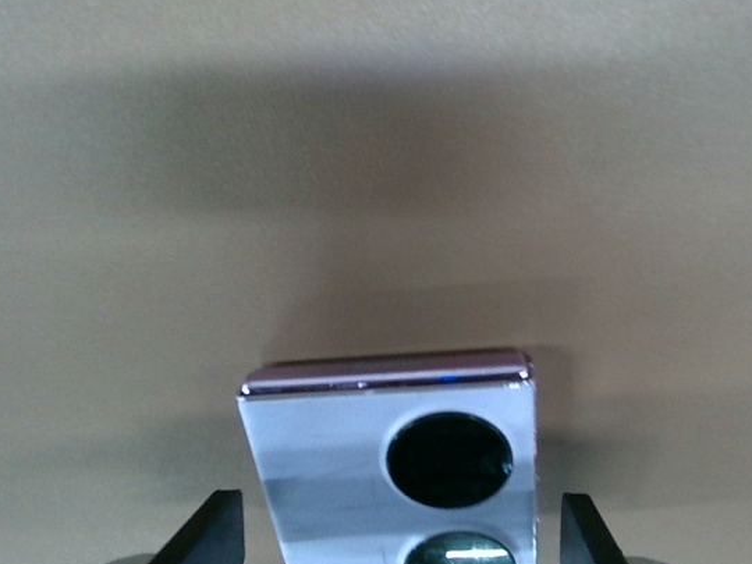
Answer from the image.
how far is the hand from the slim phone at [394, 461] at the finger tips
Distance is 3.6 cm.
